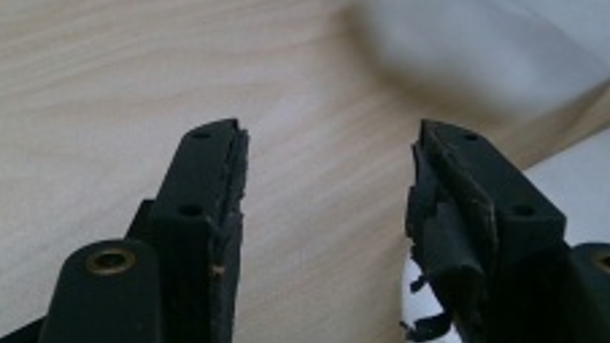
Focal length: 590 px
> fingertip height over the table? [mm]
about 45 mm
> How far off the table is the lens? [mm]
about 138 mm
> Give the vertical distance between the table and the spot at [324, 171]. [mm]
about 0 mm
